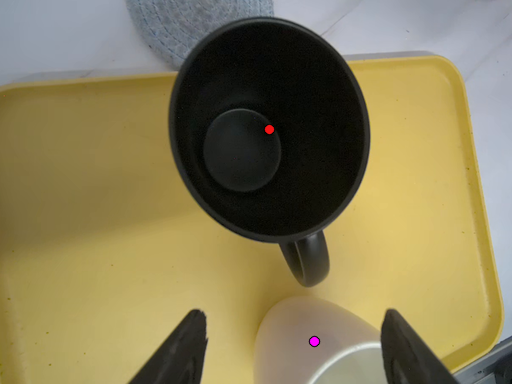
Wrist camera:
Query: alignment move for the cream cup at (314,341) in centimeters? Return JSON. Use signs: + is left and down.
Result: {"left_cm": -1.1, "down_cm": 4.8}
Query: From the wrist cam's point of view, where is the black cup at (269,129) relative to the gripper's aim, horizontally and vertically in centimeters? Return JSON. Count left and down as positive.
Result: {"left_cm": 1.6, "down_cm": -1.4}
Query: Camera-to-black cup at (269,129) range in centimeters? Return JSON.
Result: {"value_cm": 21.6}
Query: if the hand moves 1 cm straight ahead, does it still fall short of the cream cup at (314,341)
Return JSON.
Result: {"value": true}
